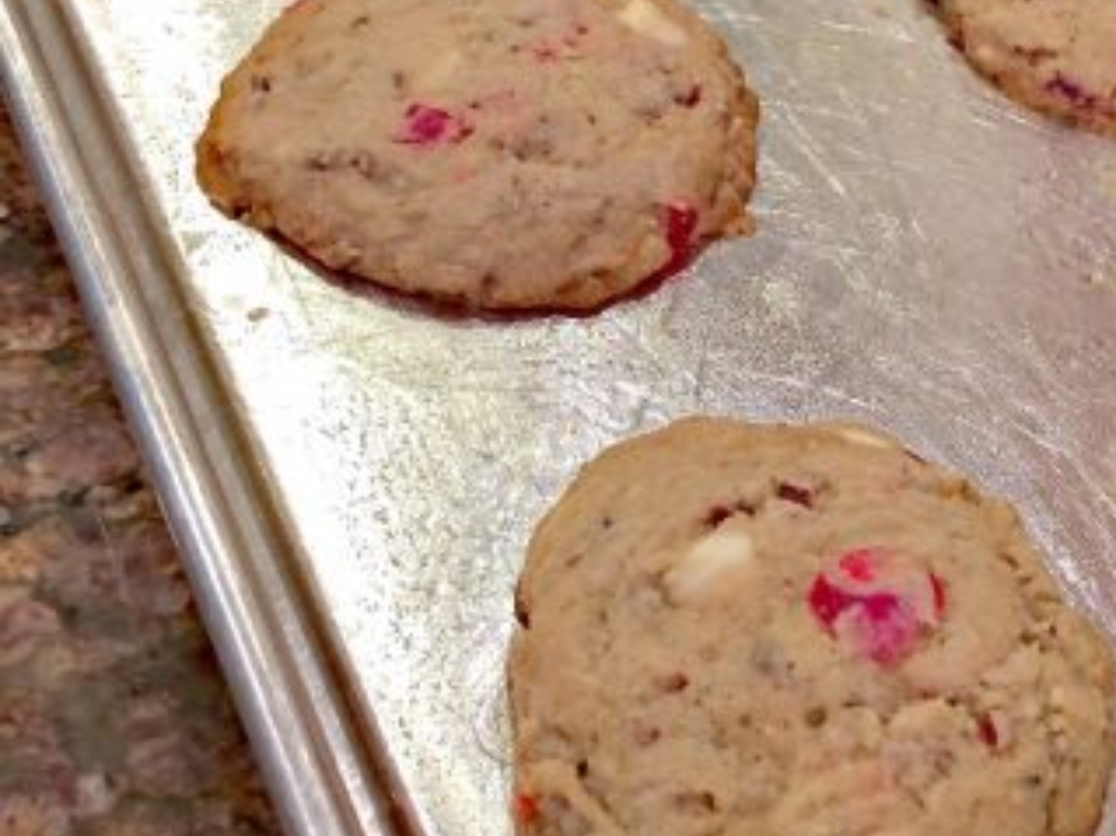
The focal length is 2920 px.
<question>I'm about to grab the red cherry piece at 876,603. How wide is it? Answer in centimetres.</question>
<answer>It measures about 1.7 cm.</answer>
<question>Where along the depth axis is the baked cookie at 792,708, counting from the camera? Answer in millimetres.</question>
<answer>Somewhere near 358 mm.</answer>
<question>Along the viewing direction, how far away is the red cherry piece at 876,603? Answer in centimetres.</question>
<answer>36.8 cm from the camera.</answer>
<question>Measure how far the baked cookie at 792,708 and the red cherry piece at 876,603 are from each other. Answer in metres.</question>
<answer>I get 0.019 m.</answer>
